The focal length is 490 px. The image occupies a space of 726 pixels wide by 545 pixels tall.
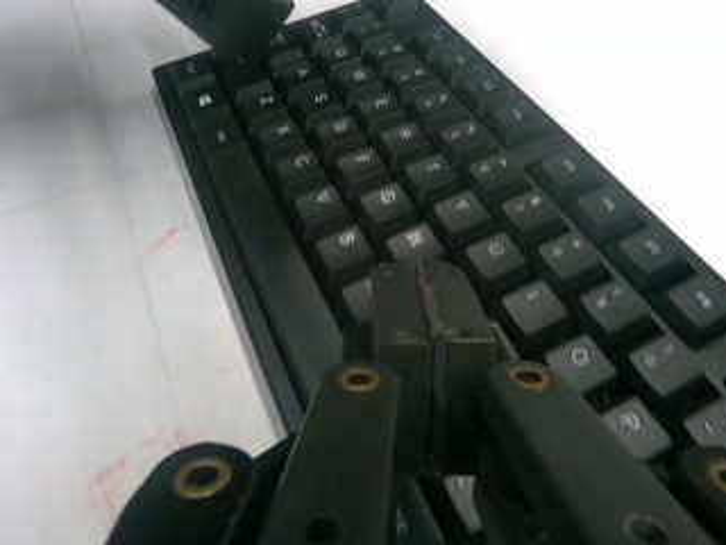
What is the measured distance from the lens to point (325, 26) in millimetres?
215

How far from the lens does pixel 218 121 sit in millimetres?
186

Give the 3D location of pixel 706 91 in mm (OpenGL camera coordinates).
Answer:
(150, 79, -212)

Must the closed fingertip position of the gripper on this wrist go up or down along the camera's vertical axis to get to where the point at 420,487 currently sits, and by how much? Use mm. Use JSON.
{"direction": "down", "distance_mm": 41}

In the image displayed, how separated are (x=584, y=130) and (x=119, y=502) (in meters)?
0.208

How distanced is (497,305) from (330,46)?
0.443 ft

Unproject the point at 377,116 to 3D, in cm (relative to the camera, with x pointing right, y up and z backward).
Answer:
(0.5, 5.7, -17.9)

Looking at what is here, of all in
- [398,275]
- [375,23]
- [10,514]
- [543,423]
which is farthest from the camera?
[375,23]

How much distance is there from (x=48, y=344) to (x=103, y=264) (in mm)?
32

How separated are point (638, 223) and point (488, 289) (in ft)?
0.171

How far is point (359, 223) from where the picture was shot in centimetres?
16.0

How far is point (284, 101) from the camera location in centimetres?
19.5

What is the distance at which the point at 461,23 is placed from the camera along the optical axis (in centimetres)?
24.7

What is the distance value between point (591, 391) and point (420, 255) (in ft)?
0.189

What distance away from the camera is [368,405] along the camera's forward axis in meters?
0.066

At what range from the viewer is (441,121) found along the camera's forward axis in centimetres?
17.7

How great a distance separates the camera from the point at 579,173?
0.516 feet

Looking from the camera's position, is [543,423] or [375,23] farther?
[375,23]

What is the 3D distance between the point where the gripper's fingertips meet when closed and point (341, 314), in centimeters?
3.3

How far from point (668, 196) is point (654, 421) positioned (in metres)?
0.101

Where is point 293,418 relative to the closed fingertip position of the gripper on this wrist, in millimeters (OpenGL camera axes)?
(-26, -28, -3)

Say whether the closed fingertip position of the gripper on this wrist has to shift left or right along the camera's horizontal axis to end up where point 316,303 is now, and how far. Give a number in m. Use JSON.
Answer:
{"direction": "left", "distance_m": 0.023}

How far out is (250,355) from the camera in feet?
0.498

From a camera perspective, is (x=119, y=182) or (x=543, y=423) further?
(x=119, y=182)

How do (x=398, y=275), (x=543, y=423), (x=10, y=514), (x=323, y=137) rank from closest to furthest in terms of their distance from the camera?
(x=543, y=423) → (x=398, y=275) → (x=10, y=514) → (x=323, y=137)

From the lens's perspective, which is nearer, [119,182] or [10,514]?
[10,514]

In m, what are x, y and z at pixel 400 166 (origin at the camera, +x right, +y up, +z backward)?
(0.013, 0.036, -0.169)
